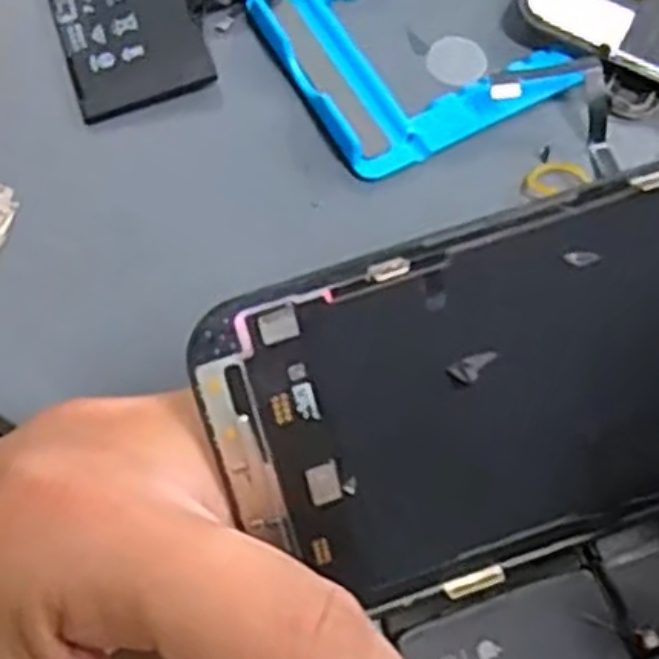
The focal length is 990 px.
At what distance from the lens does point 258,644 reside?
15.2 cm

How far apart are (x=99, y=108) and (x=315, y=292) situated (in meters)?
0.131

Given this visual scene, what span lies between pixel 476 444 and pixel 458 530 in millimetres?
19

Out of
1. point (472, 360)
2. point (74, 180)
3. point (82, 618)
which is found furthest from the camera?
point (74, 180)

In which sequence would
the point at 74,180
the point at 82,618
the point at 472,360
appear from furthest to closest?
the point at 74,180 → the point at 472,360 → the point at 82,618

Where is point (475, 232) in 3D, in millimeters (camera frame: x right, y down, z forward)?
(24, -16, 164)

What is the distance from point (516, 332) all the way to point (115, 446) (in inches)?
2.86

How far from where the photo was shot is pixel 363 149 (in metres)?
0.259

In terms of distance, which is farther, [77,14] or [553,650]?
[77,14]

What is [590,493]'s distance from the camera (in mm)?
195

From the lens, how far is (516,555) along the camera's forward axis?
0.647 ft

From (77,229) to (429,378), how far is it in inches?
4.65

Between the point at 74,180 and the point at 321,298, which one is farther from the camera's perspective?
the point at 74,180

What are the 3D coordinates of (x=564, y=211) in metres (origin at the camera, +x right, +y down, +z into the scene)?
(0.039, -0.020, 0.166)

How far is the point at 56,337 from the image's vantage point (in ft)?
0.789

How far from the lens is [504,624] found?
196 millimetres

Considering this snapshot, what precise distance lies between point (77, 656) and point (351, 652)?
0.043m

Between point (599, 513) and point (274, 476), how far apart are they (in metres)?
0.068

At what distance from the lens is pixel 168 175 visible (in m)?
0.259

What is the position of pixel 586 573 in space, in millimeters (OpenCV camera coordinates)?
(51, 48, 201)

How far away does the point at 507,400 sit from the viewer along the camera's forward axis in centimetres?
18.1

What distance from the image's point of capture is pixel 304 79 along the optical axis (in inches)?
10.50

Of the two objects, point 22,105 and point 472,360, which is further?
point 22,105
